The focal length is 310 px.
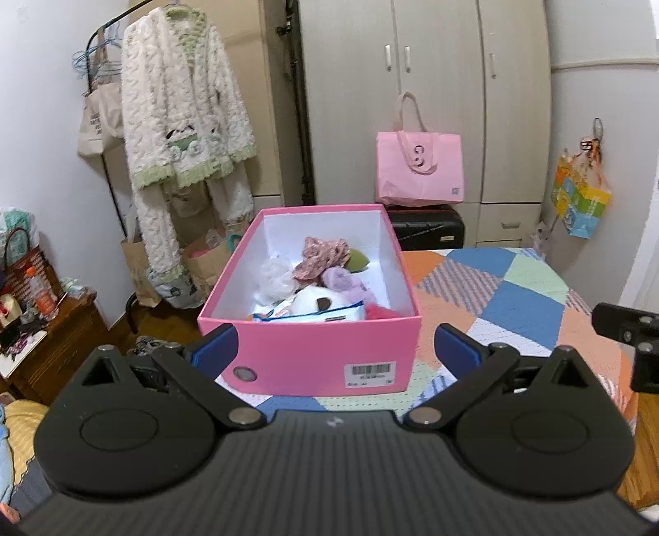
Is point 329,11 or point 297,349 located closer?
point 297,349

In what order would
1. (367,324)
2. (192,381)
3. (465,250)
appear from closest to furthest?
1. (192,381)
2. (367,324)
3. (465,250)

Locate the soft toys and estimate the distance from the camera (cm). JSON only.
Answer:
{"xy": [342, 280], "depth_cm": 39.0}

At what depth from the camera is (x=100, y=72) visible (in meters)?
0.824

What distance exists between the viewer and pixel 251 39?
1.009 meters

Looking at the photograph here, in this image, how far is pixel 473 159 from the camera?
111.5cm

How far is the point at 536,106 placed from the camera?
0.972 meters

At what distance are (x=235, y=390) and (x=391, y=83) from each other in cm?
109.2

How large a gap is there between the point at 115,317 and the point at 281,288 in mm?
1330

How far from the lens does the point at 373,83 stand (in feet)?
3.294

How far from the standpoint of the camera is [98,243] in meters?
1.127

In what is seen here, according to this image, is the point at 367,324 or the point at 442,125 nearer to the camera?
the point at 367,324

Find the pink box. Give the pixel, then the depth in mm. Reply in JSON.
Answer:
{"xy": [313, 355], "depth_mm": 271}

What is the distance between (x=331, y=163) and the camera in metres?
1.157

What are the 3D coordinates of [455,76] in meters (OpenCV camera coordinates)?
(0.465, -0.678, 0.962)

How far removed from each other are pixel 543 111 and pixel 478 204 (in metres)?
0.529

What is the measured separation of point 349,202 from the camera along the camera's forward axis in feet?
4.029

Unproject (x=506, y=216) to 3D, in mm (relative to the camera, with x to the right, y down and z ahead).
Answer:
(782, -172, 1222)

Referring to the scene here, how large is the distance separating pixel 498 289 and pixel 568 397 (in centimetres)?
44.7
